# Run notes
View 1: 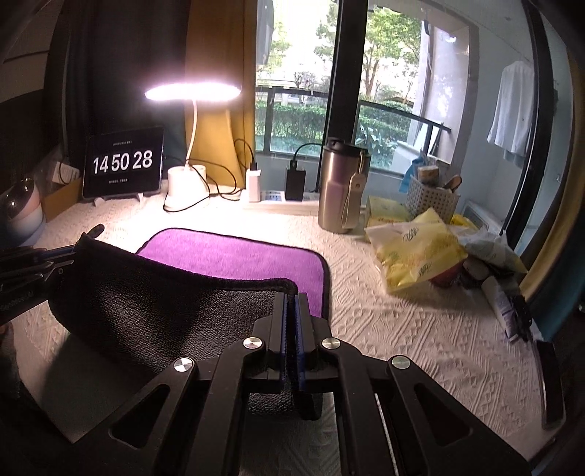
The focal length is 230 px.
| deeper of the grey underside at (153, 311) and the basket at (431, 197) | basket |
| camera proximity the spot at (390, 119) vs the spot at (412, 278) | spot at (412, 278) |
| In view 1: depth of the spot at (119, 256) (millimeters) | 166 |
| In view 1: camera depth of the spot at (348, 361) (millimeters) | 67 |
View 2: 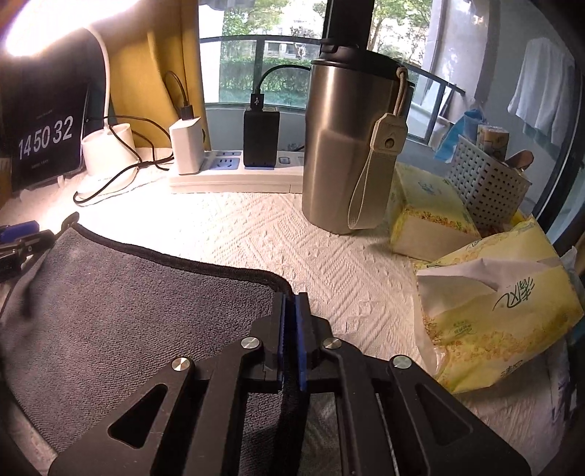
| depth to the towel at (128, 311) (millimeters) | 127 |
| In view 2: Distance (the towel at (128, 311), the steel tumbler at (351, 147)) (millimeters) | 205 |
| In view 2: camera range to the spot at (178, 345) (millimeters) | 117 |
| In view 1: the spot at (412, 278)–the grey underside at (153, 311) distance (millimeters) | 298 |
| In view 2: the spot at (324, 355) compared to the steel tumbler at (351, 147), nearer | spot at (324, 355) |
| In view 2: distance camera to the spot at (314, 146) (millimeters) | 179 |
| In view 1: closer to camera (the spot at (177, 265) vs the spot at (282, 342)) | spot at (282, 342) |
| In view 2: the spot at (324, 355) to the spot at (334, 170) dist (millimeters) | 144 |
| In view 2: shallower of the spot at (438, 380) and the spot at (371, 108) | spot at (438, 380) |
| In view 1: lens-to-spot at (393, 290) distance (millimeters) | 281 |
